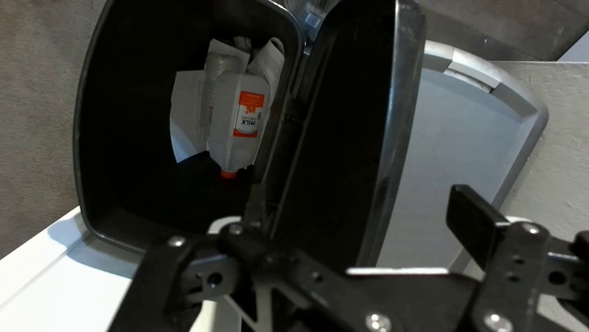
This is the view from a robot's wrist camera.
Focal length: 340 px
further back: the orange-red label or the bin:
the orange-red label
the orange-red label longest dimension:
10.1 cm
